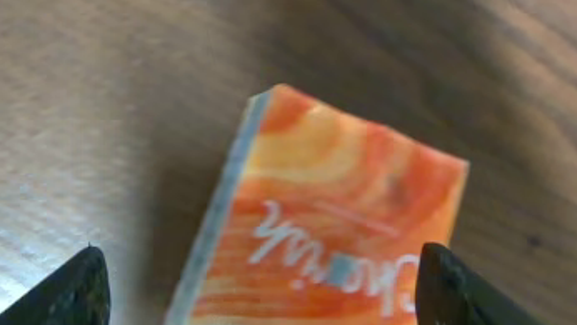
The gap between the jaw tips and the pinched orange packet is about 2 centimetres.
